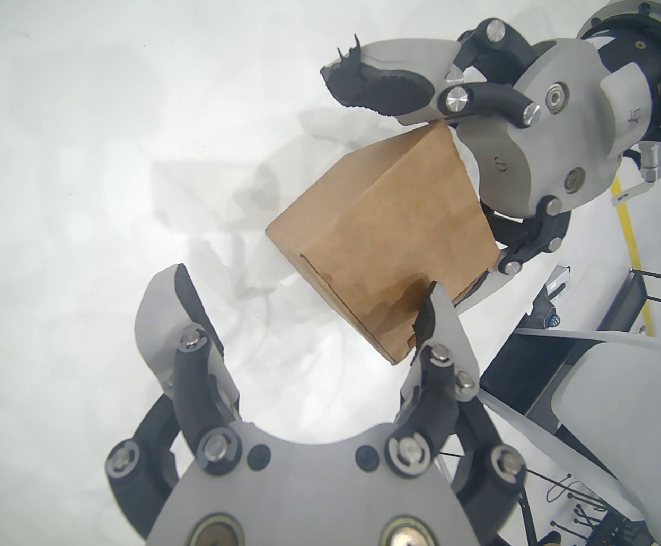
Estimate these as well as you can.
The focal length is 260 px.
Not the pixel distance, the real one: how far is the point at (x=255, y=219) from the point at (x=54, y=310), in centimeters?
12.5 centimeters

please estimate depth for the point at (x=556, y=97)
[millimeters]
97 millimeters

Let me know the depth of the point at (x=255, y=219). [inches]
6.2 inches

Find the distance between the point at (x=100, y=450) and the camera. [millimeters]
149 millimeters

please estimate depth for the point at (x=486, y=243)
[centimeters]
13.0 centimeters

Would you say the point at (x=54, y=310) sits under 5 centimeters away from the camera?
no

